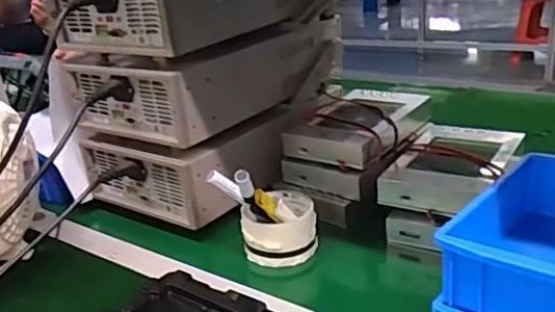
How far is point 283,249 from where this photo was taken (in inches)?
25.36

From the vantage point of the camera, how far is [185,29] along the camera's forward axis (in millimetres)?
655

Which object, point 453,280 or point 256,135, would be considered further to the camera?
point 256,135

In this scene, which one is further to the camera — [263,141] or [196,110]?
[263,141]

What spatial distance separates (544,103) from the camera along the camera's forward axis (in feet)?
3.512

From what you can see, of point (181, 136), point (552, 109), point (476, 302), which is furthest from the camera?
point (552, 109)

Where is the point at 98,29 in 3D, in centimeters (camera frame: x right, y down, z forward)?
(-21.9, -15.3, 71.5)

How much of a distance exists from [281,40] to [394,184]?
0.852ft

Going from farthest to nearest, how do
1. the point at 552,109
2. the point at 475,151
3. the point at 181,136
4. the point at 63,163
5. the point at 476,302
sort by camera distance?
1. the point at 552,109
2. the point at 63,163
3. the point at 475,151
4. the point at 181,136
5. the point at 476,302

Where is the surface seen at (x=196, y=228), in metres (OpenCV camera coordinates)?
(-0.101, 0.091, 0.722)

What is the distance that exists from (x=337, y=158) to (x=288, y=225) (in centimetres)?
13.2

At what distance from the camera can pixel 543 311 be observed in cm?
40.4

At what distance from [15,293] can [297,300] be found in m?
0.321

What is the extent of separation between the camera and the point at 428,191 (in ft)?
2.230

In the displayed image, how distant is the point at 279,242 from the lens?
64.1 cm

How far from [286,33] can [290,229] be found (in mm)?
294

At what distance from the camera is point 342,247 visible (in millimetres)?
732

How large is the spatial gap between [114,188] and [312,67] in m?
0.331

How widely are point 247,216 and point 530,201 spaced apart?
0.955ft

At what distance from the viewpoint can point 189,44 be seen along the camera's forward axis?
663 millimetres

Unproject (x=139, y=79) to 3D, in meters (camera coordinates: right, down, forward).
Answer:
(-0.166, -0.091, 0.703)

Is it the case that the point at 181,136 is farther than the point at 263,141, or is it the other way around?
the point at 263,141

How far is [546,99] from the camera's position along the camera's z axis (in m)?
1.082
